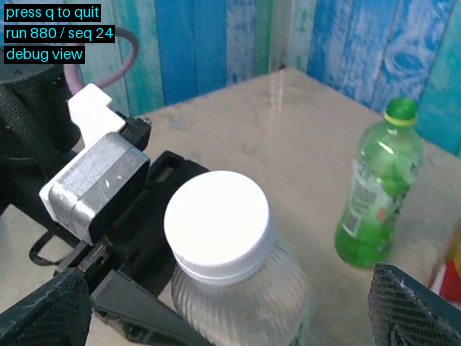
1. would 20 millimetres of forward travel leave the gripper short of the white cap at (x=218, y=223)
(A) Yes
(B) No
A
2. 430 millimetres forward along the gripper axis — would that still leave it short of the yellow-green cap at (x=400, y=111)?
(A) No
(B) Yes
A
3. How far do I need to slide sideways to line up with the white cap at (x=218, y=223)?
left: 4 millimetres
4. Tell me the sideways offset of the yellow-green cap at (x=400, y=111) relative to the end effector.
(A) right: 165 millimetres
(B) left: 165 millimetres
A
